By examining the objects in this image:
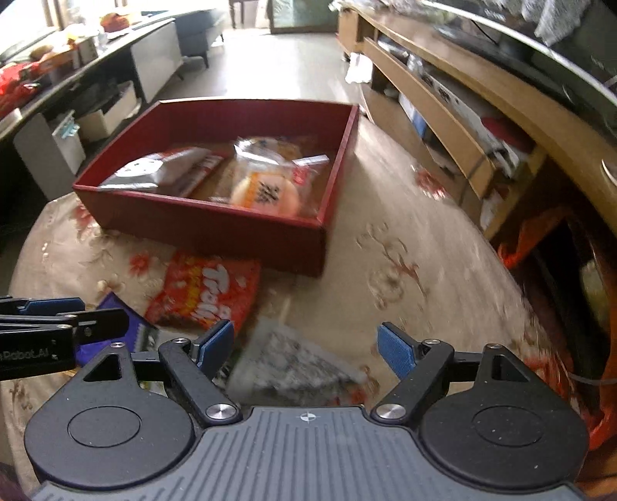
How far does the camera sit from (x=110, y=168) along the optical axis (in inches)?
10.73

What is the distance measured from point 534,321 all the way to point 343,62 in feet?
5.448

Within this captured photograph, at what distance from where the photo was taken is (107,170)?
27.0 centimetres

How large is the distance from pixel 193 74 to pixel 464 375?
180.9cm

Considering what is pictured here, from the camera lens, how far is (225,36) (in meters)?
2.029

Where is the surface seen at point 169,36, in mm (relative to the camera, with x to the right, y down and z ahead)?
(-675, -1092, 959)

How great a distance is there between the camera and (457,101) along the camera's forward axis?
1.228ft

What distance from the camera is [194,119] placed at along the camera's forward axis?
332 mm

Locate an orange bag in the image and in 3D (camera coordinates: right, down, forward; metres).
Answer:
(540, 239), at (0.302, -0.027, 0.284)

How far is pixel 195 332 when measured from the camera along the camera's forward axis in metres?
0.212

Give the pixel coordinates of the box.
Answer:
[216,227]

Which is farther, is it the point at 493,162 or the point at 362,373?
the point at 493,162

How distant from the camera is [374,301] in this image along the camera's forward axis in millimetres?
228

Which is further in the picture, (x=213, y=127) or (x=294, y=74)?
(x=294, y=74)

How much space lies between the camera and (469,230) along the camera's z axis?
265 mm

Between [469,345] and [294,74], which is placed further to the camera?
[294,74]

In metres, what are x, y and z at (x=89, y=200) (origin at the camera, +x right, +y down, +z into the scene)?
(-0.232, -0.064, 0.237)

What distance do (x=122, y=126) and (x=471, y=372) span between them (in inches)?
41.99

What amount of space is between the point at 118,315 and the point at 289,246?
0.127 m
